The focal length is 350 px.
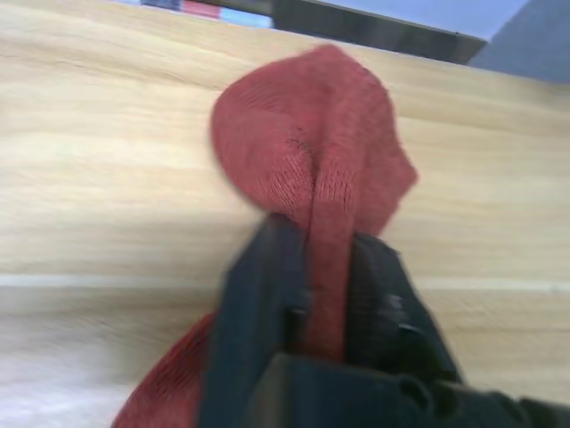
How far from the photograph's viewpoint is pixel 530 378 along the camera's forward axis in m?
0.114

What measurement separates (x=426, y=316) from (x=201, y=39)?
0.130 m

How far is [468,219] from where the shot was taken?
0.442 ft

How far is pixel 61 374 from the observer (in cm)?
8.4

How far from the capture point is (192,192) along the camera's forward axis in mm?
112

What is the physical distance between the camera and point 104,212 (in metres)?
0.104

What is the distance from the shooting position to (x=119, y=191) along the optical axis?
108mm

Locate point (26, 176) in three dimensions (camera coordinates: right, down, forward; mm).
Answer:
(-77, -11, 104)

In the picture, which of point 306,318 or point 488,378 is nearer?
point 306,318

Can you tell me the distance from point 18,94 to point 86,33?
0.035 meters

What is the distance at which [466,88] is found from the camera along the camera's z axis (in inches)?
6.66

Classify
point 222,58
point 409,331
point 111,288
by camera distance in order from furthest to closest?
point 222,58 → point 111,288 → point 409,331

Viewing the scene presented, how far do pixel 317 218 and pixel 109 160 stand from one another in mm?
72

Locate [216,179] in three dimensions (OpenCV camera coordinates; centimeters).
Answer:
(-2.2, -1.1, 11.6)

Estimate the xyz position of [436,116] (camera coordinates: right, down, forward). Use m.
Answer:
(0.071, -0.045, 0.160)

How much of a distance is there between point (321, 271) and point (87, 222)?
0.228 ft

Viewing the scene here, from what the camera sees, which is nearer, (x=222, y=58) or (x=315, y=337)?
(x=315, y=337)

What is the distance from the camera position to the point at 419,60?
173 millimetres

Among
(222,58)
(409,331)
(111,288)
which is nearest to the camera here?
(409,331)

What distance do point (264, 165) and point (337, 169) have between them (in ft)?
0.068

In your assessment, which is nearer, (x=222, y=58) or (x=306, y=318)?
(x=306, y=318)

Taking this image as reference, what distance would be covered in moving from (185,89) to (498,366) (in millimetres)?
144

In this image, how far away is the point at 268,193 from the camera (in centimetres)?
9.4
